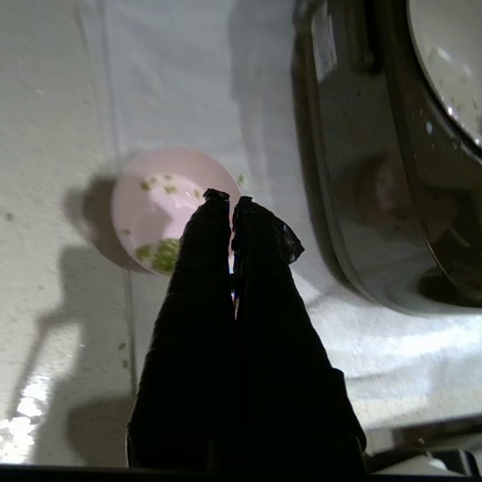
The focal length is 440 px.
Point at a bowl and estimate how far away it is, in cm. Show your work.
Location: (167, 178)
Edges: (123, 245), (208, 157)
Apparent span = √((208 - 123)² + (245 - 157)²) = 122 px
True span ≈ 11.4 cm
Distance = focal length · true span / apparent span = 440 · 11.4 / 122 = 41.1 cm
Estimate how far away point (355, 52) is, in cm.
35.9
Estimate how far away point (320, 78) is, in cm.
41.9
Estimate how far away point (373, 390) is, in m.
0.47
